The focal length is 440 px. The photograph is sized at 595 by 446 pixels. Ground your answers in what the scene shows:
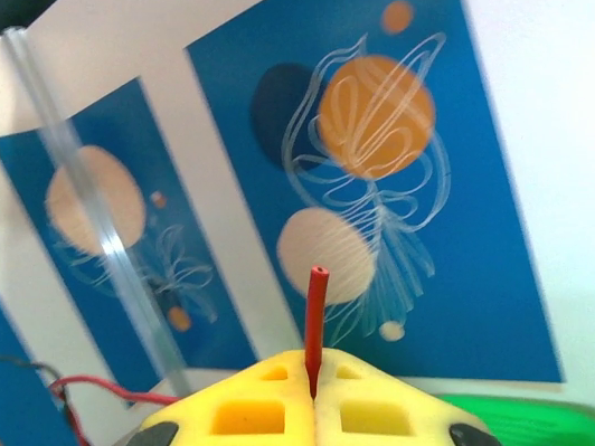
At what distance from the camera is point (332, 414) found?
0.224 feet

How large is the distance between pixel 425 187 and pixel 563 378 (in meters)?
0.316

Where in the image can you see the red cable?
(318,313)

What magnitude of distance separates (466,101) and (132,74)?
0.572m

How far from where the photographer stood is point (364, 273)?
681mm

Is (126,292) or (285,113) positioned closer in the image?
(285,113)

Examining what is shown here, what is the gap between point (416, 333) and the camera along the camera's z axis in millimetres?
672

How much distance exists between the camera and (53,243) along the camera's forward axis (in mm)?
893

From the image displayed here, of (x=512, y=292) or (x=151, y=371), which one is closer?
(x=512, y=292)

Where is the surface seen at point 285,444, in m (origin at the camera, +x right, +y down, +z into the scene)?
(-0.002, 0.031, 0.061)

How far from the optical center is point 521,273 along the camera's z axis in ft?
1.815

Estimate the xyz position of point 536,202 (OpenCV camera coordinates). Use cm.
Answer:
(28.4, -2.4, 51.2)

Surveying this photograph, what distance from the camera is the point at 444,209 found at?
0.575 meters

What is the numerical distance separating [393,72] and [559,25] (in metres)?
0.183

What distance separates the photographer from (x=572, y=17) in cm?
42.9

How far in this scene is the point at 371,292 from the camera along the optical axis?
2.254 ft

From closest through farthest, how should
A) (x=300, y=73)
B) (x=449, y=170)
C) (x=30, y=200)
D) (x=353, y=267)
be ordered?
(x=449, y=170) → (x=300, y=73) → (x=353, y=267) → (x=30, y=200)

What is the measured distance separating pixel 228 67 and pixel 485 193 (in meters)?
0.414
